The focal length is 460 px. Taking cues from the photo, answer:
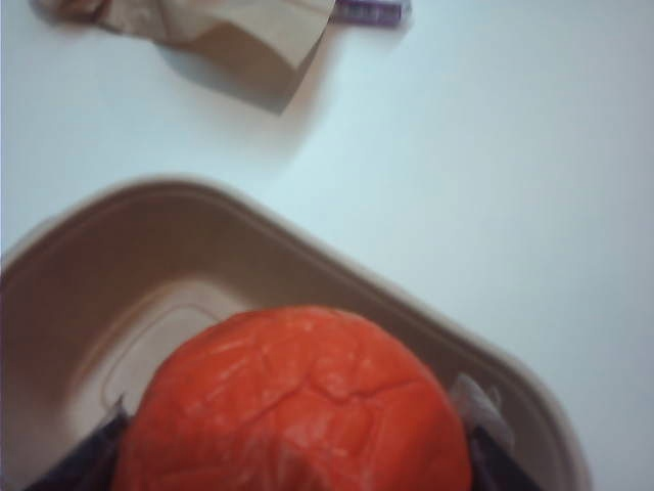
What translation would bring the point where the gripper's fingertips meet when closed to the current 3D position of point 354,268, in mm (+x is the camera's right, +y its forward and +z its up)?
(16, 64, 30)

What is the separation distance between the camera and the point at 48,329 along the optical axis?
0.519ft

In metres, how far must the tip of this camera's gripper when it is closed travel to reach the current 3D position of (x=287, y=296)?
0.092

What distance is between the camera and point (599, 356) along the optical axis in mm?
210

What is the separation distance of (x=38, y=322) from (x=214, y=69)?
0.573ft

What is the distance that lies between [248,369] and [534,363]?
162 millimetres

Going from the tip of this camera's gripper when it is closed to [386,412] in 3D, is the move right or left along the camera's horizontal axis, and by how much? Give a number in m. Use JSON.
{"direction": "right", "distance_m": 0.018}

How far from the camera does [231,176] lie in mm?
233

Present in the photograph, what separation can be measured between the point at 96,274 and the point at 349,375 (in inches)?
4.91

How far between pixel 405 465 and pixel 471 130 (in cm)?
23.5

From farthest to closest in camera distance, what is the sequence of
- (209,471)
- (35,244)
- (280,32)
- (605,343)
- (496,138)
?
1. (496,138)
2. (280,32)
3. (605,343)
4. (35,244)
5. (209,471)

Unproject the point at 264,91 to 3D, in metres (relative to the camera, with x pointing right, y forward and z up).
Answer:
(-0.041, 0.266, 0.089)

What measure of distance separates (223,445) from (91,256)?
117 mm

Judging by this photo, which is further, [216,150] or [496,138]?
[496,138]

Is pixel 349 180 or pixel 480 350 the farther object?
pixel 349 180

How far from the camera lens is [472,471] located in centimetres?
8.8

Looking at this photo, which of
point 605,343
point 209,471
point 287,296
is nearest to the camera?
point 209,471

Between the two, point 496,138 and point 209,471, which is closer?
point 209,471

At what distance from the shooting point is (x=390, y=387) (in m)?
0.083

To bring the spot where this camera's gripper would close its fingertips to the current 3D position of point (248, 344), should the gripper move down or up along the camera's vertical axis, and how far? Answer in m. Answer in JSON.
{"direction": "up", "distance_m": 0.020}

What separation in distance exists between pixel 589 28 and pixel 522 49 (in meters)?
0.070

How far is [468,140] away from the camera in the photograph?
26.9 cm

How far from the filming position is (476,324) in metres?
0.210

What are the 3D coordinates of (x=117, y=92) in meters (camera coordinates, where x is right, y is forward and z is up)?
(-0.117, 0.250, 0.083)

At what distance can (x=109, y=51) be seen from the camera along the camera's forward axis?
0.870 feet

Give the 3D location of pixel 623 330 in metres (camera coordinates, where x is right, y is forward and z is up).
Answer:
(0.135, 0.219, -0.039)

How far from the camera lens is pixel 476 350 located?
0.150 m
